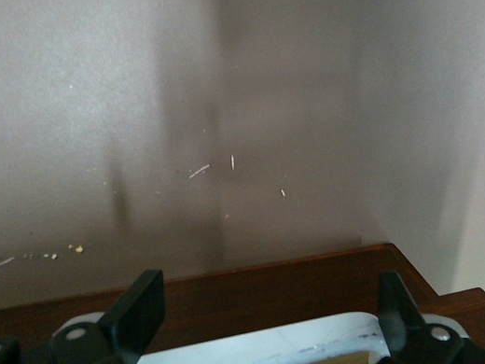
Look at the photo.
Input: The handle at 271,343: still ahead of the fingertips after they advance 2.6 cm in the direction they face? True or false?
Output: false
